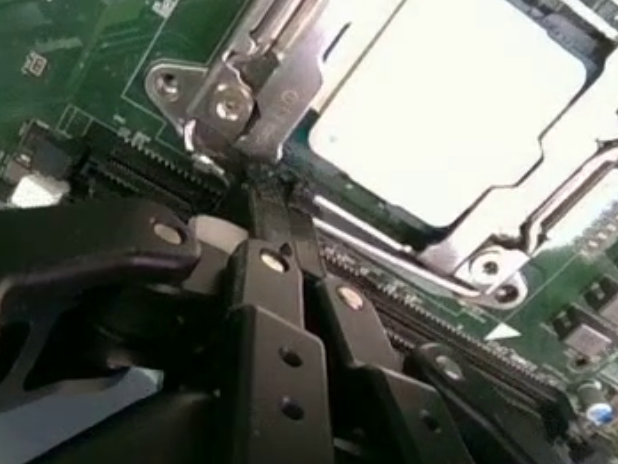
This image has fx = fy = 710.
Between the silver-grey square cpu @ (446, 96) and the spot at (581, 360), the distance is 9 cm.
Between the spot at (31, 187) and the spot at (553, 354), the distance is 13 cm.
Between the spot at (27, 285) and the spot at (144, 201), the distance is 3 cm.
